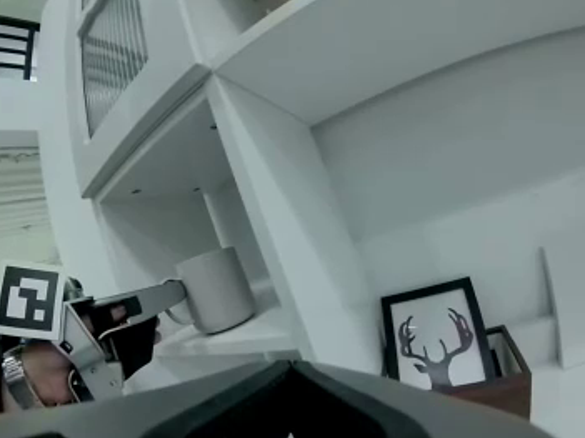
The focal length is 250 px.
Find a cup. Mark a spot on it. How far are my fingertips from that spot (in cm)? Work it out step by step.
Where the fingertips would meet: at (281, 360), depth ≈ 10.7 cm
Cup: at (215, 280), depth ≈ 28.7 cm
Ahead = object depth - fingertip depth = 28.7 - 10.7 = 18.0 cm
Right of the fingertips ≈ -8.9 cm
Down from the fingertips ≈ -0.8 cm
Total distance = √(ahead² + right² + down²) = √(18.0² + (-8.9)² + (-0.8)²) = 20.1 cm
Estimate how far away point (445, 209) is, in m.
0.35
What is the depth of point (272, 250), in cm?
20.7
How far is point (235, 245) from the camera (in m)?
0.52
